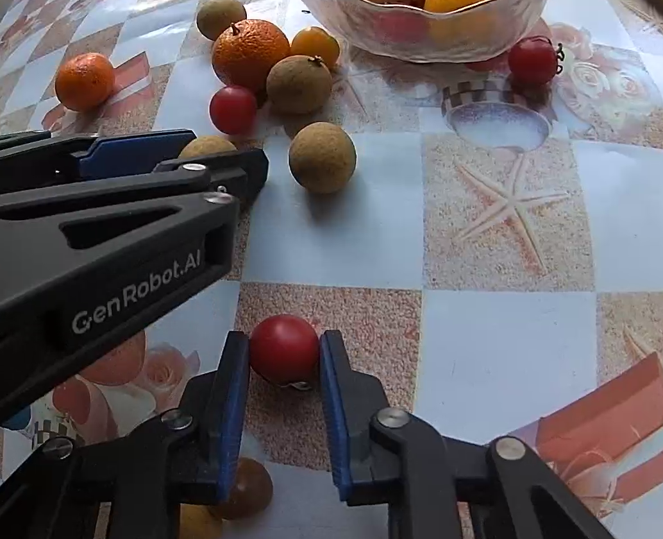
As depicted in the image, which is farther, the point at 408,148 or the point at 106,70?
the point at 106,70

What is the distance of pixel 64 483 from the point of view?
0.05 metres

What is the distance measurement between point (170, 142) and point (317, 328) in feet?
0.31

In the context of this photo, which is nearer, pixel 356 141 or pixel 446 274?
pixel 446 274

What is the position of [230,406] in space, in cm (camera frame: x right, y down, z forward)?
(-2.2, 3.2, 8.5)

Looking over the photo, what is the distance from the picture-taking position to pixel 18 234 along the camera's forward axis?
2.01 inches

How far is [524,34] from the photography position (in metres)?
0.13

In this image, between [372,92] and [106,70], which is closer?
[372,92]

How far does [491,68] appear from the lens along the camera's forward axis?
0.15 meters

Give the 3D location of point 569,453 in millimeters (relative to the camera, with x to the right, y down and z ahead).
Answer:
(82, 62, 105)

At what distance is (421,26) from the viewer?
4.66 inches

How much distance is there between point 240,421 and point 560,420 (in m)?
0.10

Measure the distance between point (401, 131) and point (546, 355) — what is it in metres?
0.10

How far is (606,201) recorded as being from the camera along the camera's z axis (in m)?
0.13

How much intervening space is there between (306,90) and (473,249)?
0.287ft

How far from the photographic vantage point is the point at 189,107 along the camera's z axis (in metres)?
0.18

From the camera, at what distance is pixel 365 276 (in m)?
0.14

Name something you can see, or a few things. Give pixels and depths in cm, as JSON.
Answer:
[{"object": "small red cherry tomato", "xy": [283, 348], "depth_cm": 11.3}, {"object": "stemmed red tomato", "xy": [533, 61], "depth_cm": 13.2}]
